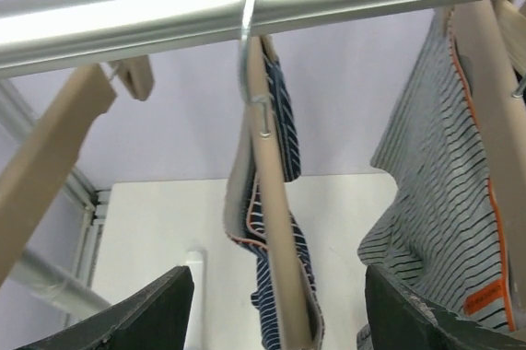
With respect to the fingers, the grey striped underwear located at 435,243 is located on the right.
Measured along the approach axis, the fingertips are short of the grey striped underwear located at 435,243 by 73 mm.
